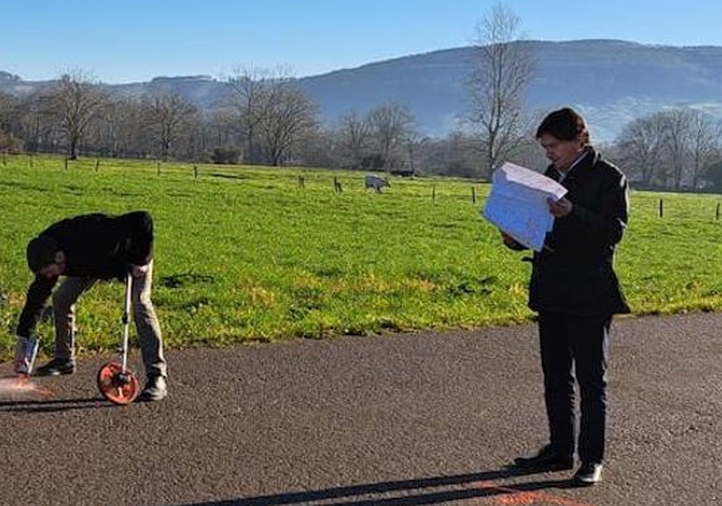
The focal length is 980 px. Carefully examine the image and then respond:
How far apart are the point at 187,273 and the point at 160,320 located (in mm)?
4671

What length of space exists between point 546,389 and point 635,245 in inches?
891

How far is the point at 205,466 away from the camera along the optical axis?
5.90 metres

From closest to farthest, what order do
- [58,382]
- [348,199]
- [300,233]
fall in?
1. [58,382]
2. [300,233]
3. [348,199]

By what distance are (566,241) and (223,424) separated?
270 cm

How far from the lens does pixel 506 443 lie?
22.2 feet

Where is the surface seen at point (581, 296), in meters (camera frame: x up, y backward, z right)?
(-0.27, -5.92, 1.33)

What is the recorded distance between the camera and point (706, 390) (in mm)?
8826

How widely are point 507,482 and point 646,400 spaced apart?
9.43ft

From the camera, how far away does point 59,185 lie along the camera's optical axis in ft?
130

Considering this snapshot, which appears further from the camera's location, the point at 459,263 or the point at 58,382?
the point at 459,263

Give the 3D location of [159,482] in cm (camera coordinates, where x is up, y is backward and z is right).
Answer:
(-132, -556, -116)

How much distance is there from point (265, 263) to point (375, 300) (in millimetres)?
5116

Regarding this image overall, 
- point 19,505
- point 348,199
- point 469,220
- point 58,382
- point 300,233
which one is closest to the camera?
point 19,505

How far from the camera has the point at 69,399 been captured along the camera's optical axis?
724 centimetres

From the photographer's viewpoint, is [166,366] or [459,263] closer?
[166,366]

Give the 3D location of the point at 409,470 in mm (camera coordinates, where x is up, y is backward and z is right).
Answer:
(-1349, -6052, 298)

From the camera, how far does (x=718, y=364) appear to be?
10.1 m

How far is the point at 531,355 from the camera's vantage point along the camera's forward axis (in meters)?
9.93

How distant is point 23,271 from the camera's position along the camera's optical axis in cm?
1461

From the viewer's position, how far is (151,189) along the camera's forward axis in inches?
1627

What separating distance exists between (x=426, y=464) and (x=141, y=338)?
8.35ft
